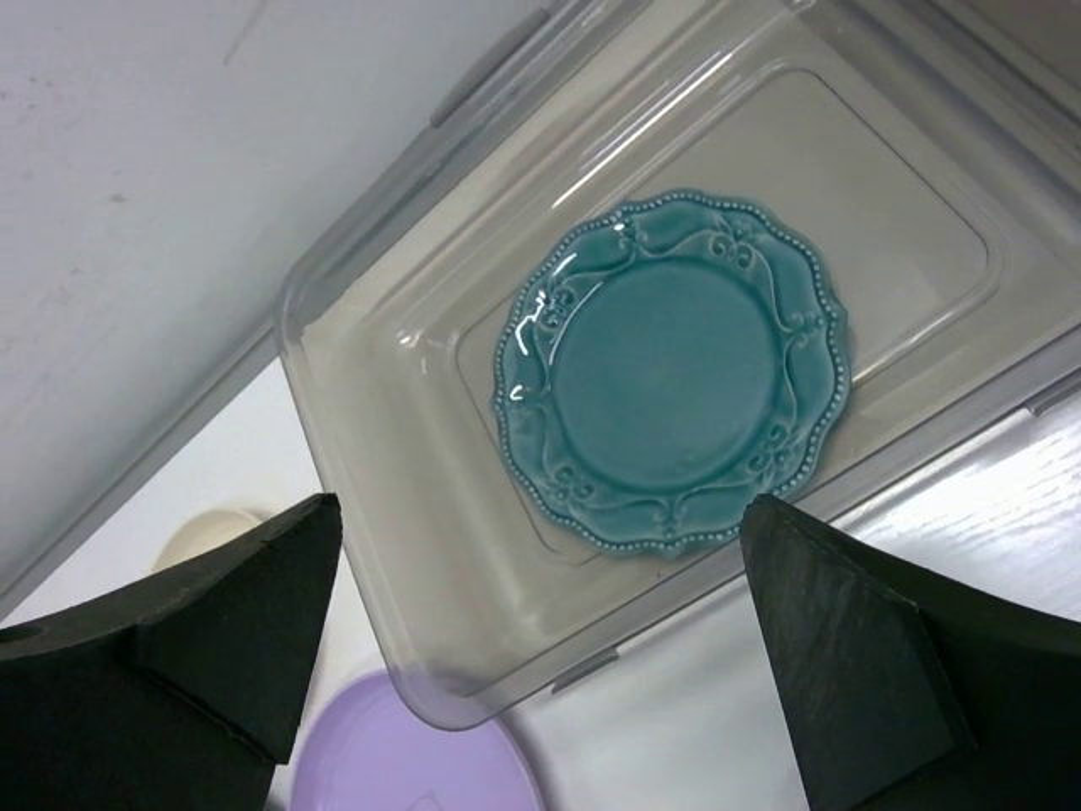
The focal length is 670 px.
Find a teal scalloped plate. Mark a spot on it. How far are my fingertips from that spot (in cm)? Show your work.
Where the fingertips would meet: pixel (540, 510), depth ≈ 14.9 cm
Teal scalloped plate: pixel (673, 379), depth ≈ 37.4 cm
Forward = object depth − fingertip depth = 37.4 − 14.9 = 22.5 cm
Right of the fingertips ≈ 7.0 cm
Down from the fingertips ≈ -4.1 cm
Straight-line distance = √(forward² + right² + down²) = √(22.5² + 7.0² + (-4.1)²) = 23.9 cm
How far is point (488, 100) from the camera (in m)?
0.472
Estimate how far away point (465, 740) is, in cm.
40.3
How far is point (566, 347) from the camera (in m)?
0.408
